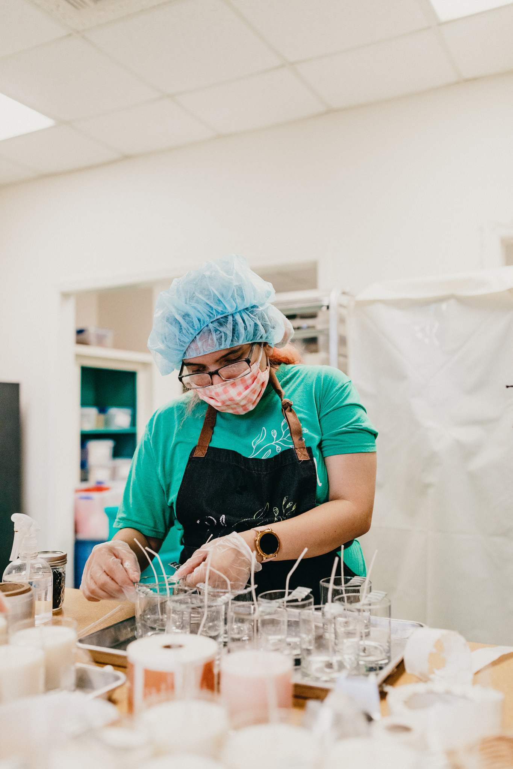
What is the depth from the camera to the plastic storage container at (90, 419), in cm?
440.2
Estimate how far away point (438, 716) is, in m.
0.700
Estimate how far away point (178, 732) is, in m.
0.651
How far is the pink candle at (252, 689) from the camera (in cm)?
80.6
